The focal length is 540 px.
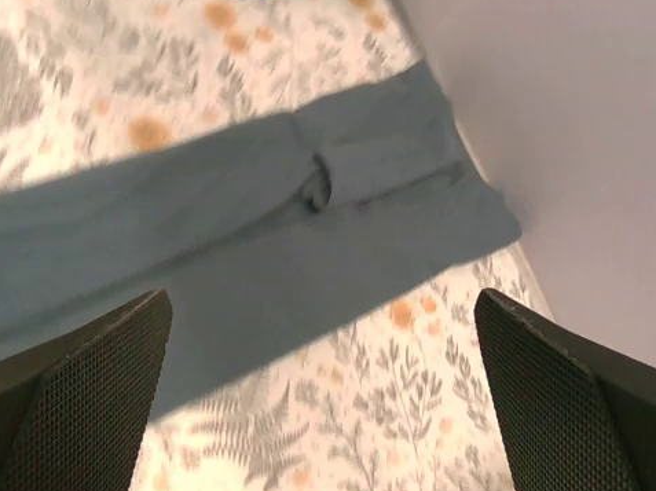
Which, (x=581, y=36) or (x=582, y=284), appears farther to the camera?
(x=582, y=284)

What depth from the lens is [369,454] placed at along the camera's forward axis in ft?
1.705

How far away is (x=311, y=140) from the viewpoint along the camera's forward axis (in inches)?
23.29

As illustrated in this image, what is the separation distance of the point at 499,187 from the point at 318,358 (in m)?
0.332

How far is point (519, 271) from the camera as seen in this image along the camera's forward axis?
660 mm

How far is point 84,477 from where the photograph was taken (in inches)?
3.87

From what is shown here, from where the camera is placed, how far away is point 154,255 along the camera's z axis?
498 mm

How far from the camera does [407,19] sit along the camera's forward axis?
736 mm

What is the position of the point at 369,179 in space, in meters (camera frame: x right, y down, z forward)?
(0.044, -0.071, 0.579)

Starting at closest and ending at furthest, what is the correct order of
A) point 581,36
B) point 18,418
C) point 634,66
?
point 18,418 → point 634,66 → point 581,36

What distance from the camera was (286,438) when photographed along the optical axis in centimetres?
49.6

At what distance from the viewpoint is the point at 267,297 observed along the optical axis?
20.86 inches

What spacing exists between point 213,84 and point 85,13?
14.8 cm

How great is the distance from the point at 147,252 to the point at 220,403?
0.152 m

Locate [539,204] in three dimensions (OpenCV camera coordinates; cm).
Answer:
(25.2, -4.9, 64.2)

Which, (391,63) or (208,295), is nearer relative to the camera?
(208,295)

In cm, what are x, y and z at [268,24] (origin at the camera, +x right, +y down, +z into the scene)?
(-7.0, -26.4, 63.6)

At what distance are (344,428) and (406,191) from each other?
26.6 centimetres

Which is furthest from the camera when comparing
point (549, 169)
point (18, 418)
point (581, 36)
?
point (549, 169)

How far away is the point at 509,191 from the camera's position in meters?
0.675

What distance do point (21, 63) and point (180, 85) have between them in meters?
0.151

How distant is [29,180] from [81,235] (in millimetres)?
69
